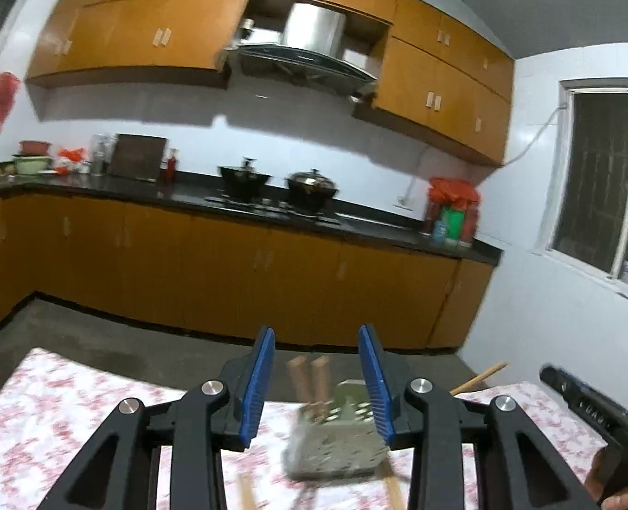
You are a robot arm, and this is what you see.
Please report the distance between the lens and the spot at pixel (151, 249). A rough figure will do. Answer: 129 centimetres
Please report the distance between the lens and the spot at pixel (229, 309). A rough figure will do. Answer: 147 centimetres
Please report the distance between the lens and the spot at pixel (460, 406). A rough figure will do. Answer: 7 centimetres
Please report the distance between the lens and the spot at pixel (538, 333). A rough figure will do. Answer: 128 centimetres
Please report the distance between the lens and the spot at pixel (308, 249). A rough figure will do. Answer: 145 centimetres
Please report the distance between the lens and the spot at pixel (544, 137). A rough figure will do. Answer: 134 centimetres
